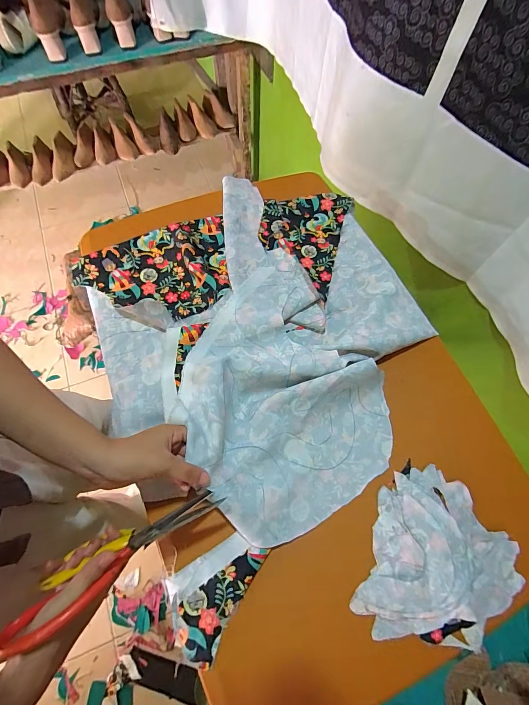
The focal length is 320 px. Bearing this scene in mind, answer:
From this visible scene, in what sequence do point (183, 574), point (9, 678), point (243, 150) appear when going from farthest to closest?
point (243, 150) → point (183, 574) → point (9, 678)

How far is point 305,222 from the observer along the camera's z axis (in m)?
0.580

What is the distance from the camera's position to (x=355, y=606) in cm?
37.4

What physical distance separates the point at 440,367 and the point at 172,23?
3.894 feet

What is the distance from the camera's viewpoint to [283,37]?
884mm

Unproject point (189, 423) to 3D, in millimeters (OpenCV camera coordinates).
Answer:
(-86, 81, 368)

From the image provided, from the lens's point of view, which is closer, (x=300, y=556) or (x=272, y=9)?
(x=300, y=556)

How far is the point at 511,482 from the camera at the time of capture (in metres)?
0.429

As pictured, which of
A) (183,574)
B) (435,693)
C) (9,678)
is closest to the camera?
(9,678)

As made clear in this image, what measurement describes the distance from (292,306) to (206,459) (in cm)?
25.5

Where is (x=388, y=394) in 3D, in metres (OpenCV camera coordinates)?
(0.191, 0.064, 0.495)

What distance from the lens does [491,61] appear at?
41.7 cm

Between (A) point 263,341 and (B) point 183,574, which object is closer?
(B) point 183,574

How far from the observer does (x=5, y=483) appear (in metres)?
0.279

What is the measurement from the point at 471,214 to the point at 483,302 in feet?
0.562

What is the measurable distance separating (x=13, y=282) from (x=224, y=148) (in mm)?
1054

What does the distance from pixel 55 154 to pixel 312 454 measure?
1.494 meters

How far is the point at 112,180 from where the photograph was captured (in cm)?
148.4

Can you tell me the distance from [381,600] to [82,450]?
1.228 ft

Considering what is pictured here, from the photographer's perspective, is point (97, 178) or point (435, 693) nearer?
point (435, 693)

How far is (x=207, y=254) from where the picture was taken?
543 mm

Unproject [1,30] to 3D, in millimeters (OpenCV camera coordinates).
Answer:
(-696, -852, 848)

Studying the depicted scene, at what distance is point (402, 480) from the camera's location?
1.399 feet
